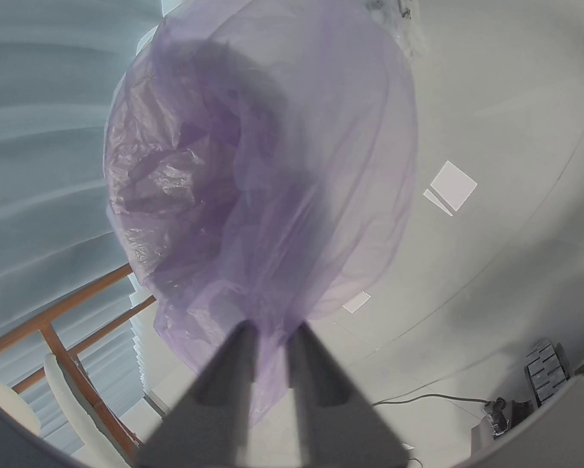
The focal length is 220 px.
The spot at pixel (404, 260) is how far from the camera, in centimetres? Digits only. 32.8
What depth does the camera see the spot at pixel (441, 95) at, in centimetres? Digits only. 22.0
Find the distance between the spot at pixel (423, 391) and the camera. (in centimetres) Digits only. 40.9
